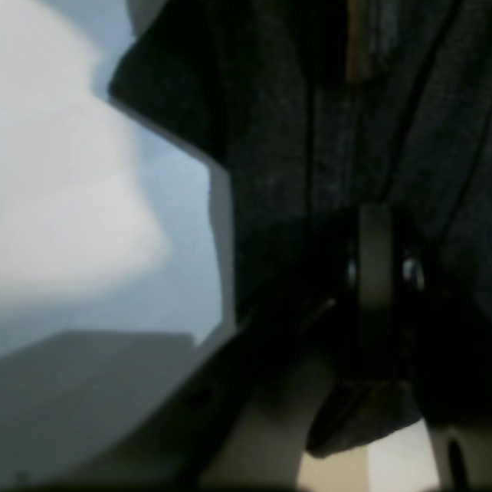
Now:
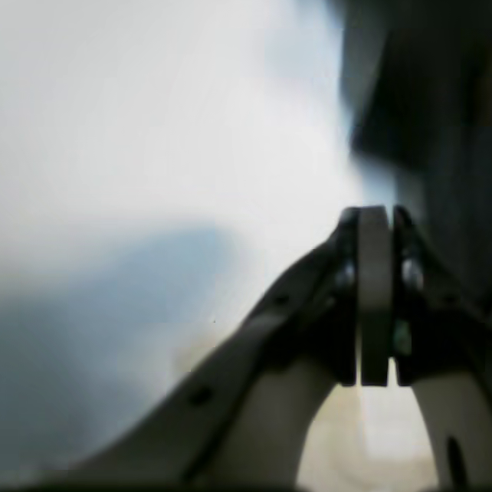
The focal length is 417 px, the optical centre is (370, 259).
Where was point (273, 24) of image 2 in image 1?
out of view
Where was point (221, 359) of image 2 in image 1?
on the gripper
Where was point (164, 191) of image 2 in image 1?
out of view
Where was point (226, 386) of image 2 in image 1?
on the gripper
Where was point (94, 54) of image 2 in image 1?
out of view
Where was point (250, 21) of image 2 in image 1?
out of view
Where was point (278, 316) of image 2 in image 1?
on the gripper
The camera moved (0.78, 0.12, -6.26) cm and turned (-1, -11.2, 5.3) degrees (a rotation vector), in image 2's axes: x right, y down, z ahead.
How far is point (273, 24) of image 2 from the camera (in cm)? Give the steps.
Same point in image 1: out of view, so can't triangulate
Estimated depth ≈ 13.7 cm
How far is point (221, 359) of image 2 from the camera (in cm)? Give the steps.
Same point in image 1: it moves with the camera, so can't triangulate
Estimated depth ≈ 7.0 cm
